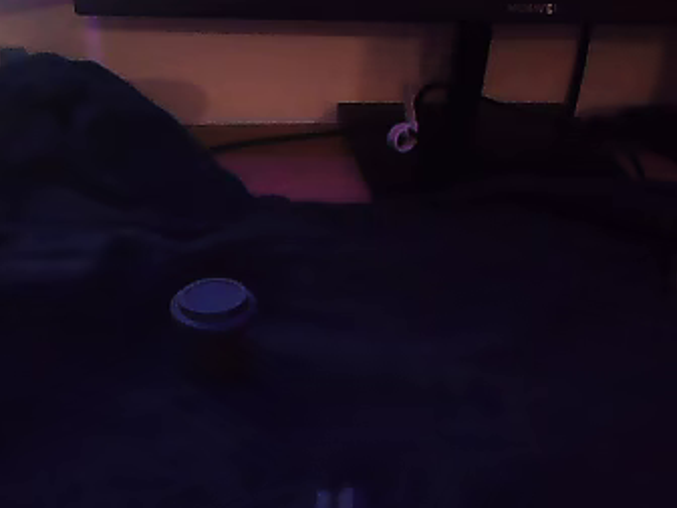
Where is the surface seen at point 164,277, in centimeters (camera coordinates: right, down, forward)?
(-8.2, 1.1, 42.3)

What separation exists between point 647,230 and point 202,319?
0.255 m

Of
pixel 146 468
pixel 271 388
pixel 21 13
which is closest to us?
pixel 146 468

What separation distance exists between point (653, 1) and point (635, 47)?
16.5 centimetres

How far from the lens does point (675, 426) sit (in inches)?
14.46

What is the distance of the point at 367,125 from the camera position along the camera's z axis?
653 millimetres

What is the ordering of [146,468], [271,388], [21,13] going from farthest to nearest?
1. [21,13]
2. [271,388]
3. [146,468]

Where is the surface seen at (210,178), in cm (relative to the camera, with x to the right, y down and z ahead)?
(-7.0, -4.1, 49.6)

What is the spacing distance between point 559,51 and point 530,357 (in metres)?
0.400

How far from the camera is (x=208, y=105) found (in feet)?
2.231

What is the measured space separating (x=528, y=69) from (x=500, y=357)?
393mm

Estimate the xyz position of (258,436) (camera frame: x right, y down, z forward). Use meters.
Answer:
(-0.031, 0.070, 0.344)

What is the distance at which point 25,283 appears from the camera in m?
0.384

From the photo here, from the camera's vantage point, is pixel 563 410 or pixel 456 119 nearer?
pixel 563 410

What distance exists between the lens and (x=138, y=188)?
1.563 feet

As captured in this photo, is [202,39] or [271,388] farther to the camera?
[202,39]

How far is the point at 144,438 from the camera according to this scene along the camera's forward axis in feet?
1.113

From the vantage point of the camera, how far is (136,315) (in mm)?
401

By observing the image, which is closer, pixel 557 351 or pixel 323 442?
pixel 323 442

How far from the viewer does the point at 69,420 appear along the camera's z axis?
0.342 metres

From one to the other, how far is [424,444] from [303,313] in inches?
3.72

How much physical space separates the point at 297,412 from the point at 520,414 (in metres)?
0.090

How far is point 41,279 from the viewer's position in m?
0.388
